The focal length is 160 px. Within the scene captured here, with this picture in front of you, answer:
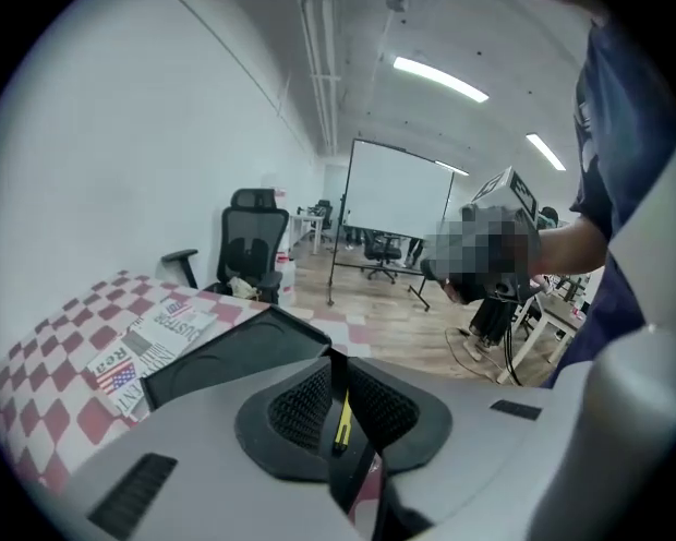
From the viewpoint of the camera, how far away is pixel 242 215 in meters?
1.063

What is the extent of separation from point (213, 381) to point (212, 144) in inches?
54.13

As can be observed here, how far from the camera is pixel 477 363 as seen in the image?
1125 millimetres

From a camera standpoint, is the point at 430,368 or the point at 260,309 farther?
the point at 430,368

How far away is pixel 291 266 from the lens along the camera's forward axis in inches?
61.66

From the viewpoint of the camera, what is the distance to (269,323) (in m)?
0.266

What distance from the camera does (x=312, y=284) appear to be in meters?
2.190

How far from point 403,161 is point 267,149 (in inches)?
59.09

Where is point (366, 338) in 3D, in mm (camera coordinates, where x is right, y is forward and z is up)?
(68, 365, -160)

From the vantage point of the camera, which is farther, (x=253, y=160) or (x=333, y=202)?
(x=333, y=202)

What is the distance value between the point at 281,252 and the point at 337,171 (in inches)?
150.68

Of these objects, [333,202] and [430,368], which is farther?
[333,202]

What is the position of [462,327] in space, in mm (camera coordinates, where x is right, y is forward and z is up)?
(1470, 1610, -666)

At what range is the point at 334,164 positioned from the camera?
4.196 metres

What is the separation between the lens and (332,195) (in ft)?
14.870

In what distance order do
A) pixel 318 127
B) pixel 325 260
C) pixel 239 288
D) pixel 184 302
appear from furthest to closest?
pixel 318 127 → pixel 325 260 → pixel 239 288 → pixel 184 302

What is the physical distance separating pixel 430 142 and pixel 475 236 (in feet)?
17.870

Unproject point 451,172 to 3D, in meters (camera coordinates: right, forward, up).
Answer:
(1.275, 1.487, 1.102)

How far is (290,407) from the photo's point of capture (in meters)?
0.063

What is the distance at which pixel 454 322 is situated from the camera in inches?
67.09

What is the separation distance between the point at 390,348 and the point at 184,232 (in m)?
1.731

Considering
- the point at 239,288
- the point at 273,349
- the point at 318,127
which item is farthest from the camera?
the point at 318,127

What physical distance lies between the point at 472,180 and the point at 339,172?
4124 millimetres
